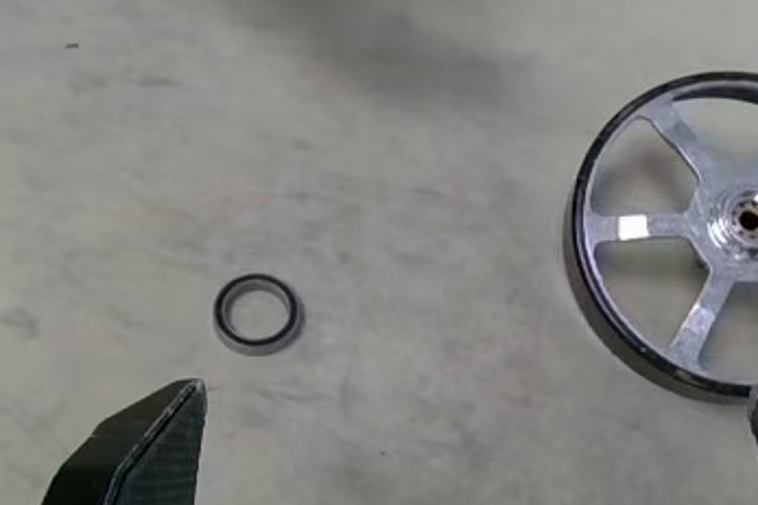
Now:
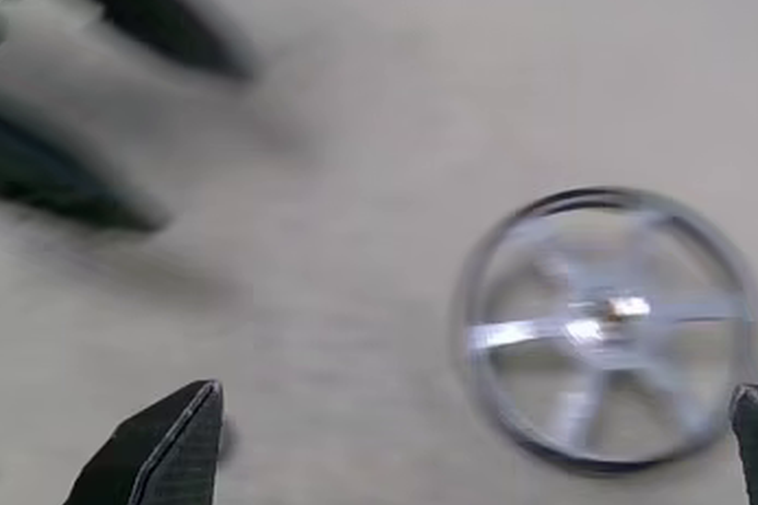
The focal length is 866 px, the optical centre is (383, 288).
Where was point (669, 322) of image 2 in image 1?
out of view
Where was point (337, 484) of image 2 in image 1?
[422, 373]
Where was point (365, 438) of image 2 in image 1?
[454, 326]
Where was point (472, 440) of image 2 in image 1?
[573, 341]
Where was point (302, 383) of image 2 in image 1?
[386, 259]
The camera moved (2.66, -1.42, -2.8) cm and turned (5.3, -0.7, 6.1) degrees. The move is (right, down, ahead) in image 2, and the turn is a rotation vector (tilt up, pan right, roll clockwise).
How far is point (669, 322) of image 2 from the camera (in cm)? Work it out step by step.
Same point in image 1: out of view, so can't triangulate
Estimated depth ~ 23.9 cm
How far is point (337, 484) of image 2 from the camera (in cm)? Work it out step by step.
Same point in image 1: (422, 373)
Lens distortion: small
With the camera's turn undone = (422, 373) rotated by (-5.3, 0.7, -6.1) degrees = (446, 449)
Parallax in x = 446 - 337 = 109 px
Pixels from centre = 446 - 383 = 63 px
Depth = (focal length * move right - pixels from centre * move ahead) / parallax = (866 * 2.66 - 63 * (-2.8)) / 109 = (2303.56 - (-176.4)) / 109 = 2479.96 / 109 = 22.8 cm
